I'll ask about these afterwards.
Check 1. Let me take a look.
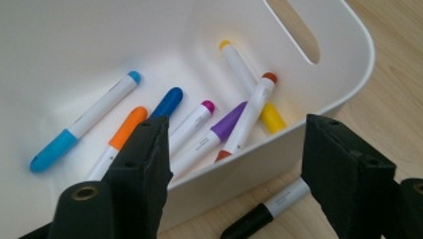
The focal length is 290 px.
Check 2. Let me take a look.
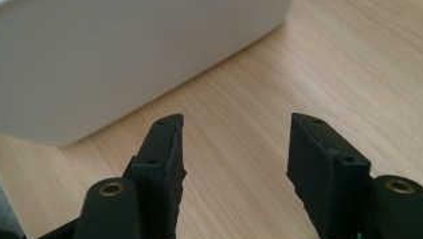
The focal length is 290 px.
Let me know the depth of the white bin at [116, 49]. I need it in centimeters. 15.8
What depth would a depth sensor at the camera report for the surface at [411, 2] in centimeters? 24.7
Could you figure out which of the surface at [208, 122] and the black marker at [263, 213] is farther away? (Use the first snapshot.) surface at [208, 122]
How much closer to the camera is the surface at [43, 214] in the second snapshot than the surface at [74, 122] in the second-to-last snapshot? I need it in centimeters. 5.4
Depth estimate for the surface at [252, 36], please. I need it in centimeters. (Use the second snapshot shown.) 23.0
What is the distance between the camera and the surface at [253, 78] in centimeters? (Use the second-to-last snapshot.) 29.2
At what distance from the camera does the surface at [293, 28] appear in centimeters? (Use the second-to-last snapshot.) 33.0
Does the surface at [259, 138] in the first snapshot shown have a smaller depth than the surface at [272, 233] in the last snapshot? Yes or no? No
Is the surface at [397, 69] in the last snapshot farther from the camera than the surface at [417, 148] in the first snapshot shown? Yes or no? No
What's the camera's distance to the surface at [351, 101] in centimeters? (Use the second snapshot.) 22.7
